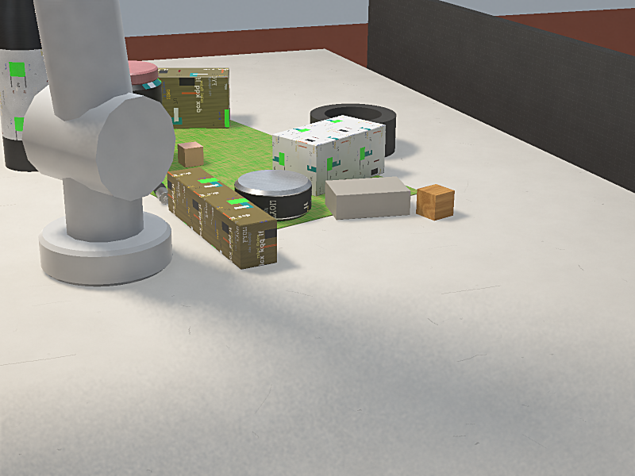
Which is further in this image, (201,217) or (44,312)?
(201,217)

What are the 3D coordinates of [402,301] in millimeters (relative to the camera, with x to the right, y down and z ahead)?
(76, 57, 931)

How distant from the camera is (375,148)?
49.60 inches

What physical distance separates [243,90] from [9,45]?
1.766 ft

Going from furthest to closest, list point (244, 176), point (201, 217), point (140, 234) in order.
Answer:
point (244, 176), point (201, 217), point (140, 234)

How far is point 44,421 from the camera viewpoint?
0.732 metres

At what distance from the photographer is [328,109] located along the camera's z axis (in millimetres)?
1387

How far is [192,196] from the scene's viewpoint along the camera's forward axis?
1074 mm

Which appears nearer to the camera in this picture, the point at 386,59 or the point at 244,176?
the point at 244,176

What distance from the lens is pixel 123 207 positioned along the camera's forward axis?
95.9 cm

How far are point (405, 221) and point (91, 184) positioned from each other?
0.357 m

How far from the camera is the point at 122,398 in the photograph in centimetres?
76.4

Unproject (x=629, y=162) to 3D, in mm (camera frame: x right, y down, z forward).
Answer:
(415, -101, 1380)

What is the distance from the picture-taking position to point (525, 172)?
51.10 inches

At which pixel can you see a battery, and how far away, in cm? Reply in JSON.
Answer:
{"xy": [162, 193], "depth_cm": 116.2}

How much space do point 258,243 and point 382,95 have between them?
0.751 meters

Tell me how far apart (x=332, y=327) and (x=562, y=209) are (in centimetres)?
40.6

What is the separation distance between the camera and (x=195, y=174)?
1.121 m
